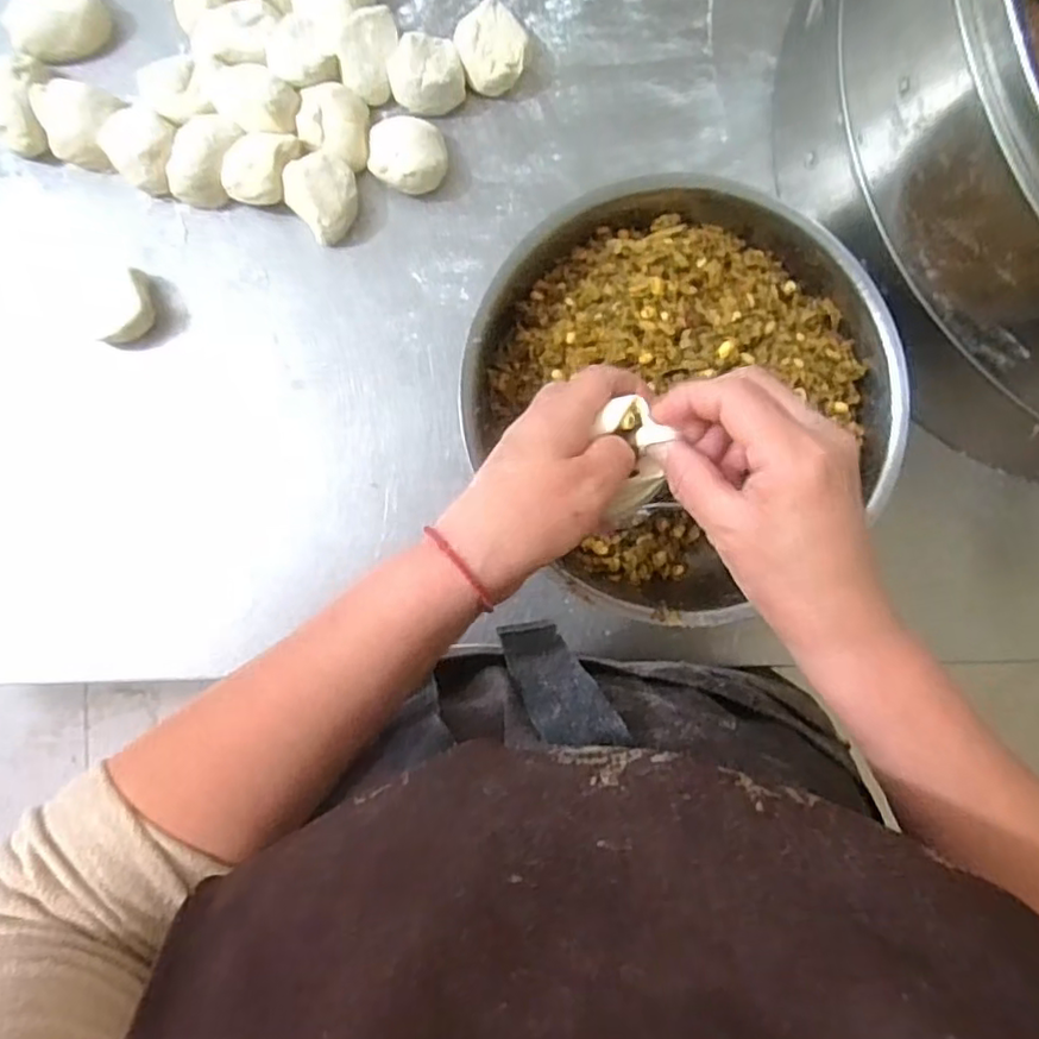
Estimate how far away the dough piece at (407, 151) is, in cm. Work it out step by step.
Endpoints: (367, 160), (449, 160)
Real size ≈ 5.3 cm
Apparent size = 449 - 367 = 82 px
Focal length ≈ 730 px
Distance = focal length * real size / apparent size = 730 * 5.3 / 82 = 47.2 cm
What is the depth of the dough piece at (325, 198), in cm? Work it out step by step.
Endpoints: (321, 151), (322, 245)
Real size ≈ 6.1 cm
Apparent size = sqrt((322 - 321)^2 + (245 - 151)^2) = 94 px
Distance = focal length * real size / apparent size = 730 * 6.1 / 94 = 47.4 cm
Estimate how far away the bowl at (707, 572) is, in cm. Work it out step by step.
Endpoints: (682, 173), (682, 626)
Real size ≈ 28.3 cm
Apparent size = 626 - 173 = 453 px
Distance = focal length * real size / apparent size = 730 * 28.3 / 453 = 45.6 cm
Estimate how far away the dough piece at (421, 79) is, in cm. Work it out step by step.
Endpoints: (424, 33), (424, 117)
Real size ≈ 5.5 cm
Apparent size = 117 - 33 = 84 px
Distance = focal length * real size / apparent size = 730 * 5.5 / 84 = 47.8 cm
